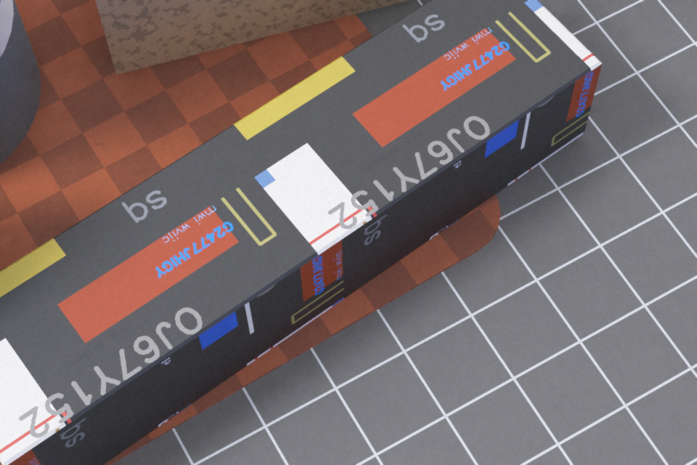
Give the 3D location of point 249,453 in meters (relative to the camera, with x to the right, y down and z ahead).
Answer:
(-0.028, 0.063, 0.399)

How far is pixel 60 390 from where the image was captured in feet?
1.195

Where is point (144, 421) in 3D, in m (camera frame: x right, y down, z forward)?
(-0.057, 0.053, 0.391)

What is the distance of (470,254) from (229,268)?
84mm

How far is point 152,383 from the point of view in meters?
0.376

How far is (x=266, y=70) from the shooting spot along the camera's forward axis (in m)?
0.459

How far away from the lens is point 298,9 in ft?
1.497

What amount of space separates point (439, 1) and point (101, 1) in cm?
10.2

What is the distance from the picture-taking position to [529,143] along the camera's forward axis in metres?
0.421

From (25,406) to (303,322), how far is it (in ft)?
0.289

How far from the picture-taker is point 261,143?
39.9cm

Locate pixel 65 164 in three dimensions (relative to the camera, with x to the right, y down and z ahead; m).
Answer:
(-0.090, -0.022, 0.443)

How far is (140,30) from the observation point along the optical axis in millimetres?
442

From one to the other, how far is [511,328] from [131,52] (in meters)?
0.150

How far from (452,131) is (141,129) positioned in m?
0.108

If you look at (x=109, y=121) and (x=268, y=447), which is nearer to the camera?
(x=268, y=447)

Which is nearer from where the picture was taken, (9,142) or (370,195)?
(370,195)

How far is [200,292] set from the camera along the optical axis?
0.377 meters

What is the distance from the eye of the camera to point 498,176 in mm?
425

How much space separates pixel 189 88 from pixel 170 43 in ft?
0.051
